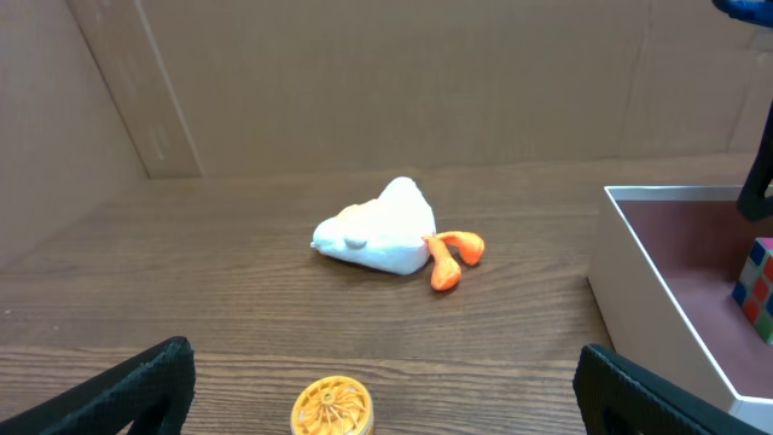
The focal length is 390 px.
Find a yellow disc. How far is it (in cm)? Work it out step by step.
Location: (333, 405)
Opposite edges: (294, 405), (371, 405)
Size in pixels = 371 − 294 = 77 px
Physical size ≈ 4.9 cm
Depth = focal length × physical size ÷ size in pixels = 390 × 4.9 ÷ 77 = 24.8 cm
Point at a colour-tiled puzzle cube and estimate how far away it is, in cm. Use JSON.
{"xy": [753, 291], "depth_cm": 29.3}
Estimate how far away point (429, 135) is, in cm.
59.0
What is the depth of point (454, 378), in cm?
28.0
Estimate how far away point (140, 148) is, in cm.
66.1
